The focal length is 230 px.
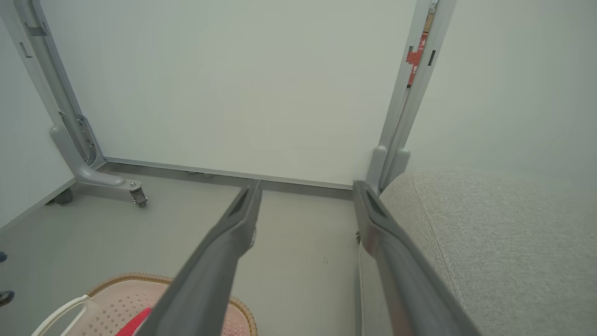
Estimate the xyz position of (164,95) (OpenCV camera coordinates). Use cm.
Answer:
(-38.9, -21.1, 66.1)

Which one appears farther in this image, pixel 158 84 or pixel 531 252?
pixel 158 84

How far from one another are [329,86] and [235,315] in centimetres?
54.4

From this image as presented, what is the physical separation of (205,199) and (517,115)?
3.102 feet

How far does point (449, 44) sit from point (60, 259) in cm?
110.2

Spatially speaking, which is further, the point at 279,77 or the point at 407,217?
the point at 279,77

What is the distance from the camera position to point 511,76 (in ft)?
1.75

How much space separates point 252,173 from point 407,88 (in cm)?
53.1

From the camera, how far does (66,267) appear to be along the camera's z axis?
0.54 meters

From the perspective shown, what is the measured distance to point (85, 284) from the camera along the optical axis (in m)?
0.51

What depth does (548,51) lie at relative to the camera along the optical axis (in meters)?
0.50

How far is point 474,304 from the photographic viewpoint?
20.3 cm

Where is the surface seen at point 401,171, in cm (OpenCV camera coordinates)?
(31.5, 1.3, 69.3)

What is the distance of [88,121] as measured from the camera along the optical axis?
0.73m

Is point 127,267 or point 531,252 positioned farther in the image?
point 127,267

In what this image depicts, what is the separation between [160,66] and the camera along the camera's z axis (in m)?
0.62

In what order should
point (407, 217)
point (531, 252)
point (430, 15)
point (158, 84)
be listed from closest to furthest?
1. point (531, 252)
2. point (407, 217)
3. point (430, 15)
4. point (158, 84)

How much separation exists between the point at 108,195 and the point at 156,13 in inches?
23.67

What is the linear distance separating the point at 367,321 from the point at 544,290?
0.761 ft

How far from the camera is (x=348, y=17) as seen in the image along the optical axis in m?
0.52

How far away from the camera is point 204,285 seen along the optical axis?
0.206 feet

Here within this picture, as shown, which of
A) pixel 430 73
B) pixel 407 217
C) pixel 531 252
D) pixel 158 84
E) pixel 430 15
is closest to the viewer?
pixel 531 252

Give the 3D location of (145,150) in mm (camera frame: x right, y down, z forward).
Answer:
(-522, -58, 774)
